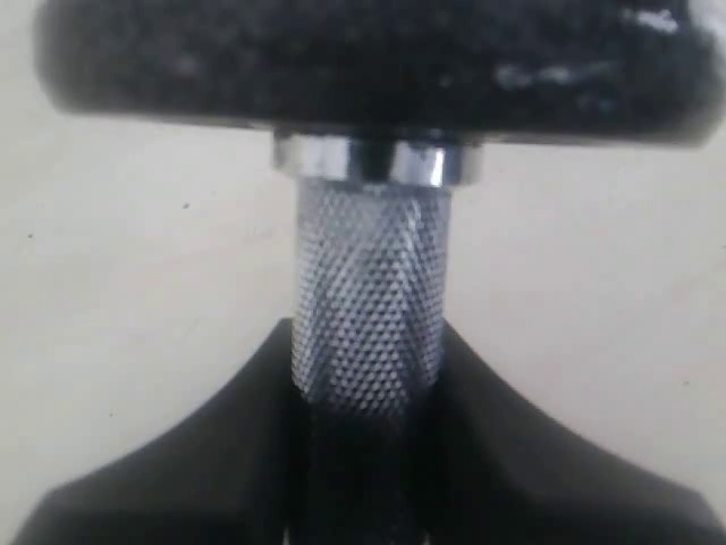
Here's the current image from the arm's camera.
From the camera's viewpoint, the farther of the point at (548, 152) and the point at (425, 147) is the point at (548, 152).
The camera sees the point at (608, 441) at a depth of 0.184 m.
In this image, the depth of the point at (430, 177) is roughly 0.085 m.
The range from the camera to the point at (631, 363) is 0.190 m.
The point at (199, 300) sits 0.181 m from the camera.
